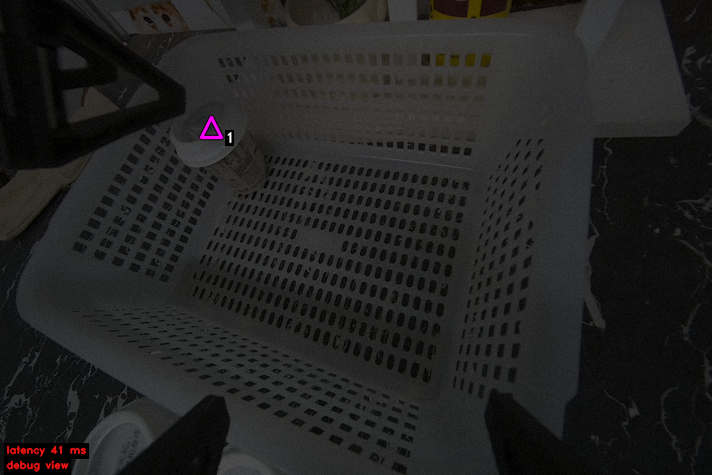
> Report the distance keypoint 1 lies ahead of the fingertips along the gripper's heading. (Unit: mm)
Close to 220mm.
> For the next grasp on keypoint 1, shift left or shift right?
Left, no doubt.
